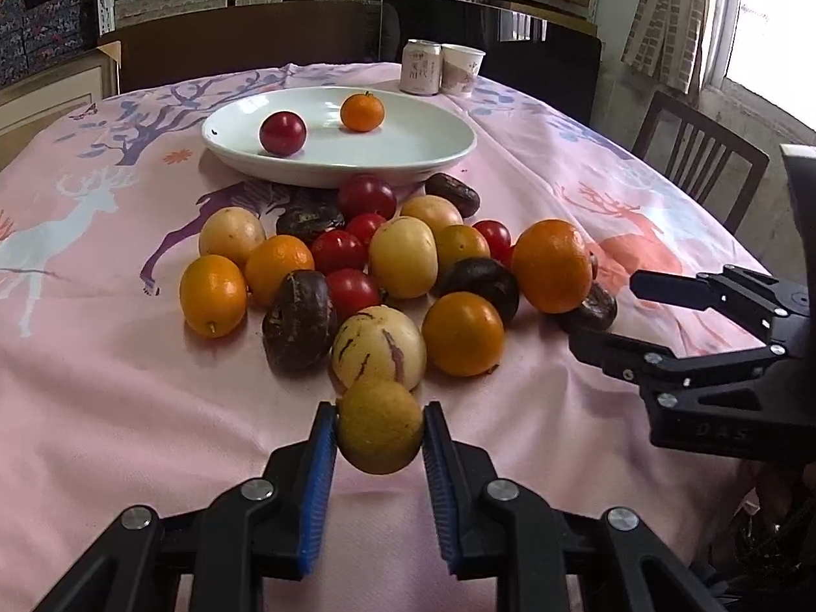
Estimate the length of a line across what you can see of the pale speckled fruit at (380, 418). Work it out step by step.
Real size ≈ 2.8 cm
Opposite edges: (380, 379), (380, 474)
Apparent size = 474 − 379 = 95 px
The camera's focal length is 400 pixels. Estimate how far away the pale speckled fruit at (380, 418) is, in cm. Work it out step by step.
Depth = focal length × real size ÷ apparent size = 400 × 2.8 ÷ 95 = 11.8 cm
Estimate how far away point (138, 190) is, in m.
0.29
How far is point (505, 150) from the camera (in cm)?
40.7
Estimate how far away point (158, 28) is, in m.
0.88
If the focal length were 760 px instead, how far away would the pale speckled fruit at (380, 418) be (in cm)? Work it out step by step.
Depth = focal length × real size ÷ apparent size = 760 × 2.8 ÷ 95 = 22.4 cm
